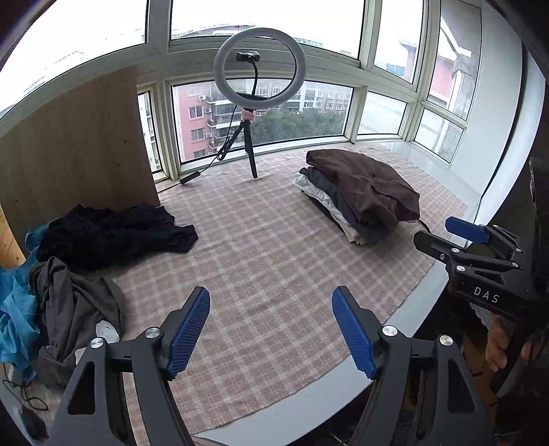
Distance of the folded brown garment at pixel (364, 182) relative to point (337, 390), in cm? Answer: 44.7 cm.
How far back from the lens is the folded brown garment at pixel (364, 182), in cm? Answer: 46.6 cm.
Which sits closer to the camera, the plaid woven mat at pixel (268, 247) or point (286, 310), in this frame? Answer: Point (286, 310).
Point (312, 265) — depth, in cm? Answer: 44.7 cm.
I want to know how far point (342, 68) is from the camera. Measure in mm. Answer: 678 mm.
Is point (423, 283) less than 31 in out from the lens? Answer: Yes.
